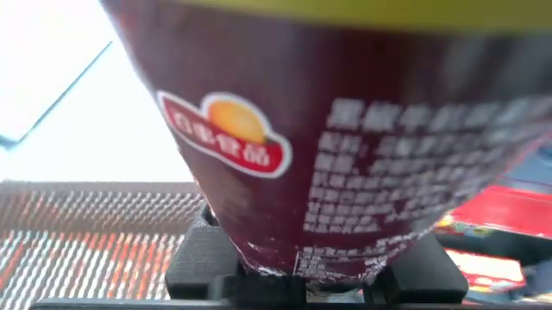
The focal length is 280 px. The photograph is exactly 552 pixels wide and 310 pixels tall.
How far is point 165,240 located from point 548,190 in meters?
0.39

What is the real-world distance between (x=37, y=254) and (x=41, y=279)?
34 millimetres

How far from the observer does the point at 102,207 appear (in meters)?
0.33

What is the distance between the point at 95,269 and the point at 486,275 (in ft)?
2.00

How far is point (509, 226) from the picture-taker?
9.62 inches

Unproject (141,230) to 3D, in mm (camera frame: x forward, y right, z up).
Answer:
(348, -166, -89)

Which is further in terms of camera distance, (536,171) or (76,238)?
(76,238)

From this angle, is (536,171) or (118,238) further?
(118,238)

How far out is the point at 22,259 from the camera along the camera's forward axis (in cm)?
33.5

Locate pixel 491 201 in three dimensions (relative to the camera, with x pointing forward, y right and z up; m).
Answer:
(0.237, 0.183, -0.036)

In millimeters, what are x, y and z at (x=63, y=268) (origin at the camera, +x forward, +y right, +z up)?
(328, -251, -129)

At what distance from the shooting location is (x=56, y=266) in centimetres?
33.0

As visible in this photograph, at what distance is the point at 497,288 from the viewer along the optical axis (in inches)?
19.94

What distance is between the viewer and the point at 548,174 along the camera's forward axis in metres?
0.23

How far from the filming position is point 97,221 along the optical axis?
0.34 m

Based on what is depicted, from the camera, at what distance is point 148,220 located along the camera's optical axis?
340mm

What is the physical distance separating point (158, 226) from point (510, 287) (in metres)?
0.60

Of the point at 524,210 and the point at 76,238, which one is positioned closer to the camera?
the point at 524,210

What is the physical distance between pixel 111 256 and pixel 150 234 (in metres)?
0.05

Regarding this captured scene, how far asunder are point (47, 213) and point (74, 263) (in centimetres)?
6.8

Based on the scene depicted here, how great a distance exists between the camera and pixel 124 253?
0.34 meters
